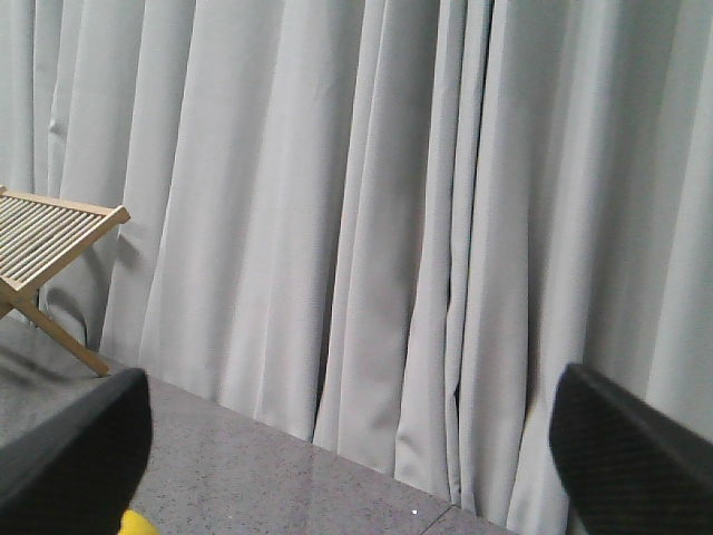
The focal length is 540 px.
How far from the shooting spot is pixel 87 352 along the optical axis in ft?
2.79

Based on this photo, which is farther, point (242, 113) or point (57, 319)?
point (57, 319)

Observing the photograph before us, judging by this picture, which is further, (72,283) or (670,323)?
(72,283)

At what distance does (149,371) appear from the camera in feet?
2.99

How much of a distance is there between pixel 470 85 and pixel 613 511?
21.89 inches

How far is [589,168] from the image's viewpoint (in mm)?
540

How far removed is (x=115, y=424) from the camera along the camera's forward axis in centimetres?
9.8

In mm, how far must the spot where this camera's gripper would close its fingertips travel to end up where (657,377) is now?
479

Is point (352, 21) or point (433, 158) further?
point (352, 21)

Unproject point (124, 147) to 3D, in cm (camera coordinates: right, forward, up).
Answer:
(-41.3, 95.9, 18.8)

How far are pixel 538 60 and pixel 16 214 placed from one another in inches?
35.57

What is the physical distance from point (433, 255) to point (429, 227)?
0.03 metres

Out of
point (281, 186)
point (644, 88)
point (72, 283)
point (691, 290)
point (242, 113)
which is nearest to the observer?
point (691, 290)

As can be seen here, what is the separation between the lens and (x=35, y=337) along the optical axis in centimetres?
105.2

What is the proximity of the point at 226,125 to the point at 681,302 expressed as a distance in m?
0.63

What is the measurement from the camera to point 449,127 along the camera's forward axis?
0.61 meters

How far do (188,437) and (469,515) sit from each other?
1.174 feet

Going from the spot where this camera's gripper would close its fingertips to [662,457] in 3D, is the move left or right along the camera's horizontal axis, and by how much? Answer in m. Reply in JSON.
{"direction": "right", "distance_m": 0.044}

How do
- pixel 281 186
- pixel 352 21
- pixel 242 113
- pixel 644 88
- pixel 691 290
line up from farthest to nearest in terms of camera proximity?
1. pixel 242 113
2. pixel 281 186
3. pixel 352 21
4. pixel 644 88
5. pixel 691 290

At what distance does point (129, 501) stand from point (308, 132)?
2.155 ft

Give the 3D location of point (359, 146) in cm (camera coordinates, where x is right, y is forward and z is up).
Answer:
(-0.2, 67.5, 13.5)

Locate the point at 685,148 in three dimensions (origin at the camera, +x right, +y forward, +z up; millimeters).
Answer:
(305, 516, 100)

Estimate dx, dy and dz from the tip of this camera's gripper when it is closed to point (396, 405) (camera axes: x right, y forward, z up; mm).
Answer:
(43, 564, -155)

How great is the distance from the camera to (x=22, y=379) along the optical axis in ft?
2.71

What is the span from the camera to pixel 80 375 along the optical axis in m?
0.88

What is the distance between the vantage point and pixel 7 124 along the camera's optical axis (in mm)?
1106

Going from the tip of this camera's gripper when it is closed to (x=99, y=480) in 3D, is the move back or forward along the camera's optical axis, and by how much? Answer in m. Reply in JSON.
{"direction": "back", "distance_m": 0.024}
